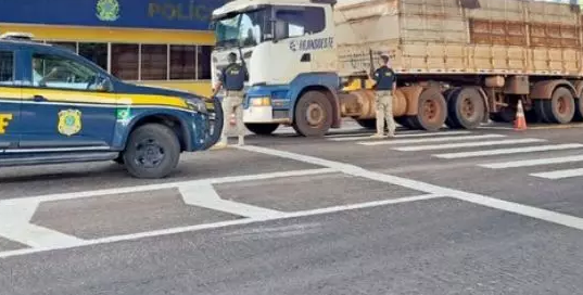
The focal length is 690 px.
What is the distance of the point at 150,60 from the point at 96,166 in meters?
15.2

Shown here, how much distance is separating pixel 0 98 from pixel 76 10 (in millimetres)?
15399

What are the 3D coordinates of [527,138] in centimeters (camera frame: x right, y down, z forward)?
(533, -20, 1574)

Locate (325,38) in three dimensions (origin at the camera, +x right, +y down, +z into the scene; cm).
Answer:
(74, -242, 1537)

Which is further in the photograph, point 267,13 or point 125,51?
point 125,51

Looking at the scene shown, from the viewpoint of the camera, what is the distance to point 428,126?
58.3 feet

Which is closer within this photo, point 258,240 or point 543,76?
point 258,240

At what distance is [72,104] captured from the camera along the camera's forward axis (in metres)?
8.84

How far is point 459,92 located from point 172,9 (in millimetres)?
11587

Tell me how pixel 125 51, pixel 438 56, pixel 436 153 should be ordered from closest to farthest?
pixel 436 153, pixel 438 56, pixel 125 51

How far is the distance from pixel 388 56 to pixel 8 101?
29.7 ft

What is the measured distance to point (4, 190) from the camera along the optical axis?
8.57 meters

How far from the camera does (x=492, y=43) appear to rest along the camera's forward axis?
18.6 m

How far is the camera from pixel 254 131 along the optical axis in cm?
1732

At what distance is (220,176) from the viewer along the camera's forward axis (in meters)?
9.87

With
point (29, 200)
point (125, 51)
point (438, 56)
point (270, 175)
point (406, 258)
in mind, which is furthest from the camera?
point (125, 51)

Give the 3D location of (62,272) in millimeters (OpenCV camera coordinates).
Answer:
(-1726, 944, 5078)

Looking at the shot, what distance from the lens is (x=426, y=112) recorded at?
58.4ft

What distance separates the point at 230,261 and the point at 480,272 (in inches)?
76.5

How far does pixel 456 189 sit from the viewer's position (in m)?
8.91

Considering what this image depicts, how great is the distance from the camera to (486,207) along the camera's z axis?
7781 mm

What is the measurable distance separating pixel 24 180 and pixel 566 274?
711 cm

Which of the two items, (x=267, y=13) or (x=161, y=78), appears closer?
(x=267, y=13)
